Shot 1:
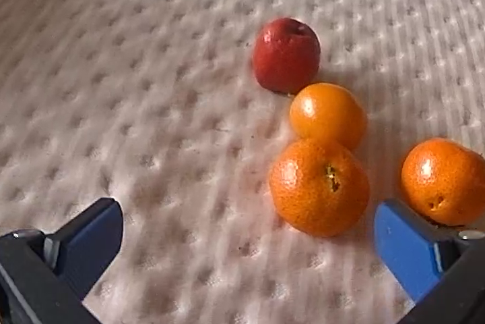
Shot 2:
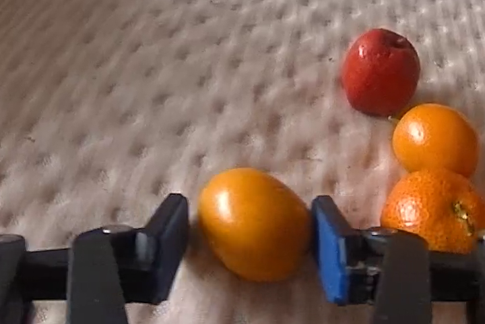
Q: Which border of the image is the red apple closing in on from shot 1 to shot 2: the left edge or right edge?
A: Right edge
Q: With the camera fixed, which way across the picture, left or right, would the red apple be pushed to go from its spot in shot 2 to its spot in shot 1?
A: Left
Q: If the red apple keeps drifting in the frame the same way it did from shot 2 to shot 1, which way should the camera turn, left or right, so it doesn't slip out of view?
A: Left
